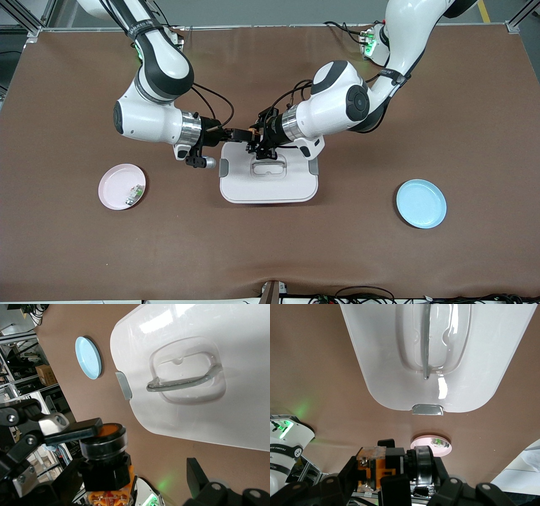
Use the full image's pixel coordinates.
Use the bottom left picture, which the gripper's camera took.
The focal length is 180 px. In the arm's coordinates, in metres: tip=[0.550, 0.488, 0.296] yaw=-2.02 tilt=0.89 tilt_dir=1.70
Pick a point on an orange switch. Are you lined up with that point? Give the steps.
Orange switch: pixel (106, 456)
Going straight down, the gripper lands at: (134, 461)
Error right in the image: about -0.011 m
Error up in the image: about 0.014 m
Image right, in the arm's axes = (cos(yaw), sin(yaw)) = (cos(-2.02), sin(-2.02)) = (-0.434, -0.901)
Image up, in the arm's axes = (-sin(yaw), cos(yaw)) = (0.901, -0.434)
Move = error right * image right + error up * image up = -0.011 * (-0.434, -0.901) + 0.014 * (0.901, -0.434) = (0.017, 0.004) m
Target = tip + move = (0.550, 0.488) + (0.017, 0.004) = (0.567, 0.492) m
Distance to move = sqrt(0.017^2 + 0.004^2) = 0.017 m
Lined up (within 0.02 m)? 0.017 < 0.02, so yes
